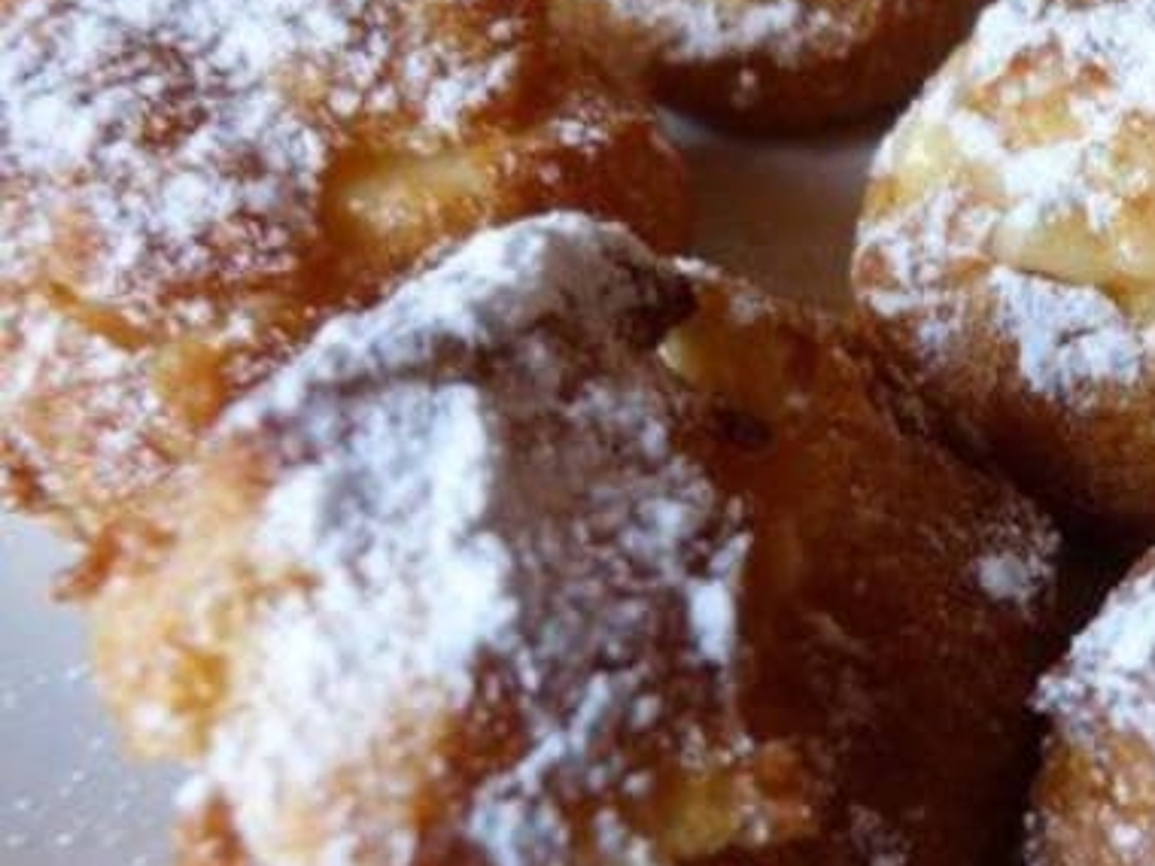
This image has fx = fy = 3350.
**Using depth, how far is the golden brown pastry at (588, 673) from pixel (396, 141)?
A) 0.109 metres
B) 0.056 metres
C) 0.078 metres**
B)

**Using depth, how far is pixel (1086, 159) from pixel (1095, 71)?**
0.006 metres.

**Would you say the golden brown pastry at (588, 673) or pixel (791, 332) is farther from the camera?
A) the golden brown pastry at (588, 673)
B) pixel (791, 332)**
B)

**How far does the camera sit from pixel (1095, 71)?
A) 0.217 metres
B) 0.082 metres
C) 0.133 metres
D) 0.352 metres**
A)

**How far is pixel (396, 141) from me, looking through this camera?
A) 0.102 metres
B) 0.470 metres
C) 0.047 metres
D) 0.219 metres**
D)

